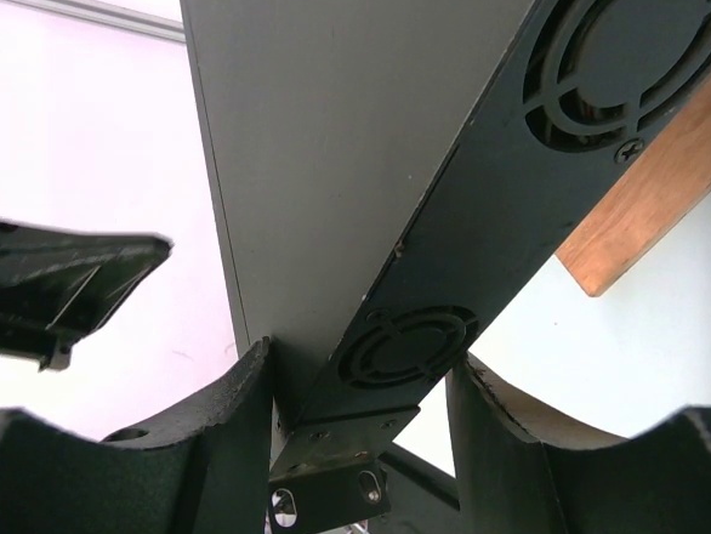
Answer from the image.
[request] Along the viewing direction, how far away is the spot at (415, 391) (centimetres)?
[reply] 13.9 cm.
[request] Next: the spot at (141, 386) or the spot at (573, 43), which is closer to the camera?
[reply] The spot at (573, 43).
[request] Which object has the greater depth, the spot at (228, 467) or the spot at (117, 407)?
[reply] The spot at (117, 407).
